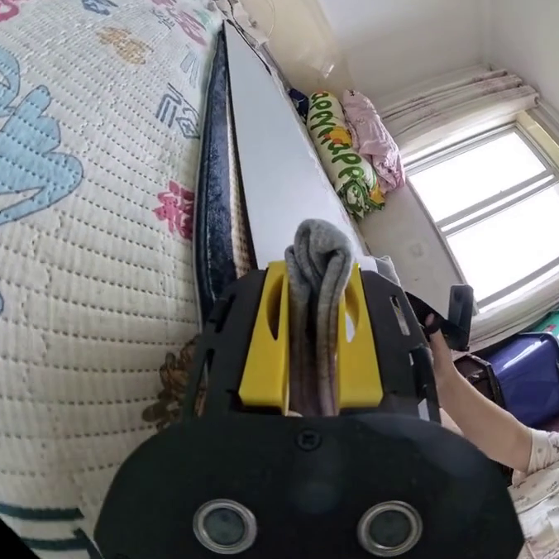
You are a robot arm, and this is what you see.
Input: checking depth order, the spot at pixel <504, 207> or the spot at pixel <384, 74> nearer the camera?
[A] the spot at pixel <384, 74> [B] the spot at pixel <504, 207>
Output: B
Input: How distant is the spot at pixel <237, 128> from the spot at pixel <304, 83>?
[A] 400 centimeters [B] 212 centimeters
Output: B
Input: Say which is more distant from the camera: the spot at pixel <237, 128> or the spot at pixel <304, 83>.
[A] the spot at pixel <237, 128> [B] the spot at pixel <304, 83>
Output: B
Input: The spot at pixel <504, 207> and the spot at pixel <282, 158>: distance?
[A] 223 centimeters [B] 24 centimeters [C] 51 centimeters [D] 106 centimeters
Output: A
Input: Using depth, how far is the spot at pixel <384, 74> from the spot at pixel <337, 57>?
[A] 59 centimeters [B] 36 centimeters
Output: A
